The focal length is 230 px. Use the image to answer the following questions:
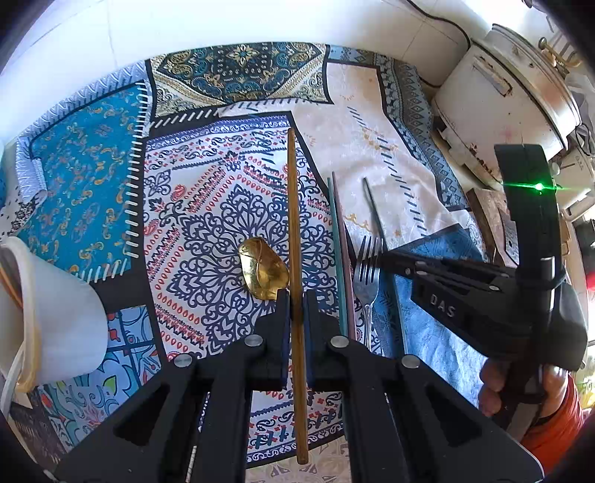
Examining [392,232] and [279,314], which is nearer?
[279,314]

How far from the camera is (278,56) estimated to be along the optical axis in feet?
0.747

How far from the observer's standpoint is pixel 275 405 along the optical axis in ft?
0.448

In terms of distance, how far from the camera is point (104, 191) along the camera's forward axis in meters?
0.161

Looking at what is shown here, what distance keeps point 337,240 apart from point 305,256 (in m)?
0.031

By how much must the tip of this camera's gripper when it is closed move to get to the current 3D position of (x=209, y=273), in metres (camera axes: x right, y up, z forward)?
(-0.067, 0.009, 0.033)

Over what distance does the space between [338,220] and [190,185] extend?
13.6 centimetres

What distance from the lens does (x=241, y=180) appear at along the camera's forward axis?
0.198 m

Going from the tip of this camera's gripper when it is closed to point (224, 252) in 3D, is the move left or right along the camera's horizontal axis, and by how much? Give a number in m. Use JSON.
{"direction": "left", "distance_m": 0.057}

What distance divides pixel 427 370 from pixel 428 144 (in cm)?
36.0

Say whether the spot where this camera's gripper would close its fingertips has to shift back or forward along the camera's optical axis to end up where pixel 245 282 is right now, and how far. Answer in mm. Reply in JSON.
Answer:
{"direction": "forward", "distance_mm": 31}

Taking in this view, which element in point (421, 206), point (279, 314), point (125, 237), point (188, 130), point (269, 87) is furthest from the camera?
point (269, 87)

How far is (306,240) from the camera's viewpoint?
0.188m

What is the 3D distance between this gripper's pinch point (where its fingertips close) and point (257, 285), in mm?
42

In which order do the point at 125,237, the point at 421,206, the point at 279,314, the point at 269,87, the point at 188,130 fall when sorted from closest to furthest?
the point at 279,314
the point at 125,237
the point at 188,130
the point at 421,206
the point at 269,87

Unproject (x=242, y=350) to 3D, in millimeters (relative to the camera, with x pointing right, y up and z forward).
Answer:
(-20, -40, 73)

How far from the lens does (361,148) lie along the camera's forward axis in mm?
250

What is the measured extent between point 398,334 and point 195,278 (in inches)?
7.02

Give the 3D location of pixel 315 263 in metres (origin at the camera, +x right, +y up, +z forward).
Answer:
(0.014, -0.019, 0.183)

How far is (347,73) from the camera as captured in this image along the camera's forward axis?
0.907 feet

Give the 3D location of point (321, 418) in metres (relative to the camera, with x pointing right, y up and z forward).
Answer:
(0.019, -0.141, 0.139)

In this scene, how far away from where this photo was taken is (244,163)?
0.203 metres

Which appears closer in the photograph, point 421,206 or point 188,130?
point 188,130

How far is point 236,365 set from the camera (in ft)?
0.214

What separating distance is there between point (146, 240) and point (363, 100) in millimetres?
340

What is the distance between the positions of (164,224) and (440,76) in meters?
0.531

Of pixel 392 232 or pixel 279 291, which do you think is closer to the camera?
pixel 279 291
